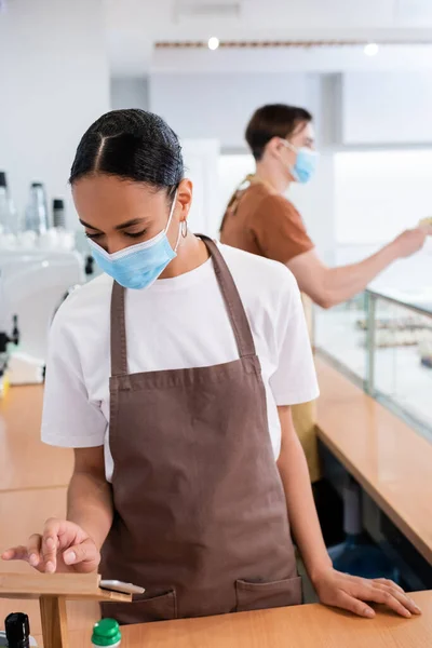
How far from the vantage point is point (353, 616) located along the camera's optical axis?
43.1 inches

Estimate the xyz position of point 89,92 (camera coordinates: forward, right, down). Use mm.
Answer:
(3729, -654, -1195)

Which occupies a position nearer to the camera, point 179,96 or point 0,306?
point 0,306

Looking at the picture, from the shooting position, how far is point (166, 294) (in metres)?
1.16

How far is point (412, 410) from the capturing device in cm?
242

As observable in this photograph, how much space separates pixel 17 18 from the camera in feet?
12.0

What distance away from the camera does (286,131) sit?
2.20 metres

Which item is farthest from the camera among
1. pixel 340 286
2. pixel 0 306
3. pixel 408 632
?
pixel 0 306

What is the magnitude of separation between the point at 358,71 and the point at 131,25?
292 centimetres

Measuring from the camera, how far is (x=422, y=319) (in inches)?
88.6

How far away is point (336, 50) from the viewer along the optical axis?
553cm

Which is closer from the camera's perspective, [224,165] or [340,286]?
[340,286]

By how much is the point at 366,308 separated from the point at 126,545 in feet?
5.58

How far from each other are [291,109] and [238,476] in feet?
4.65

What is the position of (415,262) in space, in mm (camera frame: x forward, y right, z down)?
(3191, 880, -269)

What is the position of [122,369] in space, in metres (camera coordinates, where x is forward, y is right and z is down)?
(1.11, -0.14, 0.07)

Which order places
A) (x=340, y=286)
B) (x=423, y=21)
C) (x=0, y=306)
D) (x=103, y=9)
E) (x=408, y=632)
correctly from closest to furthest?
(x=408, y=632) < (x=340, y=286) < (x=0, y=306) < (x=103, y=9) < (x=423, y=21)

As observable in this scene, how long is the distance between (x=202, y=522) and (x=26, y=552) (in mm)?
319

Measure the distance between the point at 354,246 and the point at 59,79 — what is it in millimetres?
3973

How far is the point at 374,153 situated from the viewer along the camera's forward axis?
23.2ft

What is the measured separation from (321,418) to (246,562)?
1.33m

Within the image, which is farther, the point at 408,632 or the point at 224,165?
the point at 224,165

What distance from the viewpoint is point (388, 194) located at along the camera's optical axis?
23.5ft
